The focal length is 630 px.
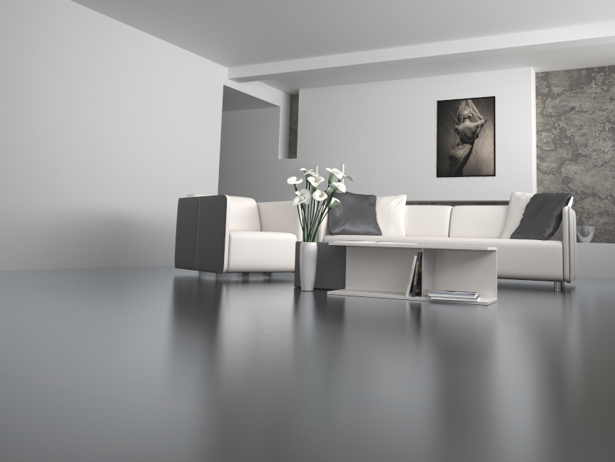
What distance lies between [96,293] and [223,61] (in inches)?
187

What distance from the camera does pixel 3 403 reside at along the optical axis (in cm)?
125

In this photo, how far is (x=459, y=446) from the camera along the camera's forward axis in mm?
1057

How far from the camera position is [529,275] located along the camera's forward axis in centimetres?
512

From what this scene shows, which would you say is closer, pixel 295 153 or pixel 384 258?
pixel 384 258

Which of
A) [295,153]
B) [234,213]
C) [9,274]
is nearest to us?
[9,274]

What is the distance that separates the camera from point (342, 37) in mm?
6572

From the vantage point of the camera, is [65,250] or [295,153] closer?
[65,250]

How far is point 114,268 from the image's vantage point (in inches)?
246

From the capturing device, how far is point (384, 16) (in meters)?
5.88

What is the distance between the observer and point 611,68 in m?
7.24

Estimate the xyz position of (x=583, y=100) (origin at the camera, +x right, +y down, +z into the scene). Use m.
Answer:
(3.35, -1.57, 7.38)

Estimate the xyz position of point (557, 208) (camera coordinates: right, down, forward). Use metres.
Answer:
(2.07, -0.19, 5.15)

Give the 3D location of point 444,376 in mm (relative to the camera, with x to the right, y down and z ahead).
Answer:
(340, 357, 1593)

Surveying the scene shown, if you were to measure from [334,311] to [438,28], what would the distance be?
13.8 ft

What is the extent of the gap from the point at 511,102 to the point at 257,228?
378 centimetres

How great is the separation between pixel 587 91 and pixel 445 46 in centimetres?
207

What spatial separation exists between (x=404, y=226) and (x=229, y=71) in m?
3.32

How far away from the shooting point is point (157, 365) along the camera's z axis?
165 cm

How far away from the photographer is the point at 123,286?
160 inches

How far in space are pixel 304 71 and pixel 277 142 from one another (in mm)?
1803

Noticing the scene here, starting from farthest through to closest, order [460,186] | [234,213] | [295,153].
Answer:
[295,153] → [460,186] → [234,213]
